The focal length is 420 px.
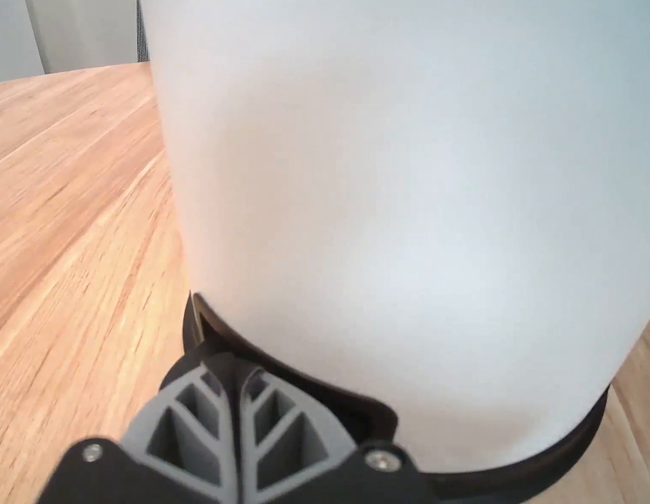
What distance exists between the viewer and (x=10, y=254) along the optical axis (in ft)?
0.714

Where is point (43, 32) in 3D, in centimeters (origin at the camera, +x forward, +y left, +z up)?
(224.4, 176.2, 145.1)

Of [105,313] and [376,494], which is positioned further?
[105,313]

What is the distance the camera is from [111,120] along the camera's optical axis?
1.400 ft

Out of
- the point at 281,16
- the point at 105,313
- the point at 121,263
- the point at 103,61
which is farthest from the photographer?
the point at 103,61

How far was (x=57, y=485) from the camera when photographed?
0.057m

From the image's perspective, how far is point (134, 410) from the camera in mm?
143

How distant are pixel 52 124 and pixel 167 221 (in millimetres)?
307

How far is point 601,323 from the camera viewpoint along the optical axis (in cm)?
9.3

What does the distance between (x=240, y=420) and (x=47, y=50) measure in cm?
315.6

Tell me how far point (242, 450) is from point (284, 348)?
0.029 meters

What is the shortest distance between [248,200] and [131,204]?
8.67 inches

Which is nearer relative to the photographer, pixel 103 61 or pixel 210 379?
pixel 210 379

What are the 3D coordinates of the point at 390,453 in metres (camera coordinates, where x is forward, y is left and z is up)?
(0.077, -0.013, -0.037)

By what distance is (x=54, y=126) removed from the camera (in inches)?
16.59

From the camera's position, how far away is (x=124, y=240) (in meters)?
0.235

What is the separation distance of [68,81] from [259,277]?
742 mm

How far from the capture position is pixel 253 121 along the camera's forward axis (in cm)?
7.4

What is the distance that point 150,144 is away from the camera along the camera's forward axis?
36.5 centimetres

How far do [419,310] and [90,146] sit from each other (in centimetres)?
38.6

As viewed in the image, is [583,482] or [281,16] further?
[583,482]

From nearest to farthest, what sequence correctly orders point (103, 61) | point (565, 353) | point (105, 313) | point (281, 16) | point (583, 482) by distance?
1. point (281, 16)
2. point (565, 353)
3. point (583, 482)
4. point (105, 313)
5. point (103, 61)

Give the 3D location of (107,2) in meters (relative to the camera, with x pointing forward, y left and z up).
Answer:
(2.173, 1.253, 1.522)
